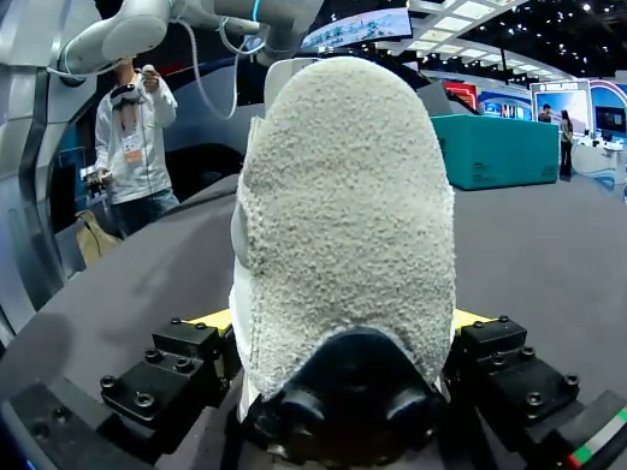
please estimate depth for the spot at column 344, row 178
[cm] 5.9 centimeters
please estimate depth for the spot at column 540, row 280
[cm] 14.0 centimeters
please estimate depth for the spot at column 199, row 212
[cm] 47.1 centimeters
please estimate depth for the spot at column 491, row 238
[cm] 22.1 centimeters
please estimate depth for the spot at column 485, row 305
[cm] 13.8 centimeters
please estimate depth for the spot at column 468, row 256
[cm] 20.0 centimeters
